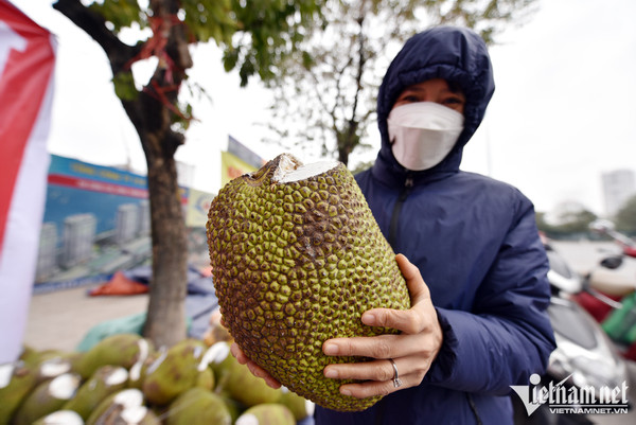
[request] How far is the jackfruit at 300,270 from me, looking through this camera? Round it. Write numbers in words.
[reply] Thirty-six centimetres.
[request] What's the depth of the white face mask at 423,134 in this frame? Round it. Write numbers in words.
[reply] Fifty-five centimetres.
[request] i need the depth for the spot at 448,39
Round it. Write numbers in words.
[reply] Fifty-four centimetres.
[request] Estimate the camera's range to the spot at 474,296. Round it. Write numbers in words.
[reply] Fifty centimetres.
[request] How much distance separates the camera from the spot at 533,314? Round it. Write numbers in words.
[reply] Forty-six centimetres.
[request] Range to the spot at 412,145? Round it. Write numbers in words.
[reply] Fifty-seven centimetres.
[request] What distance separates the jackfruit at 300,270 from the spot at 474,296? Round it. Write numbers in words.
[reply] Twenty-nine centimetres.
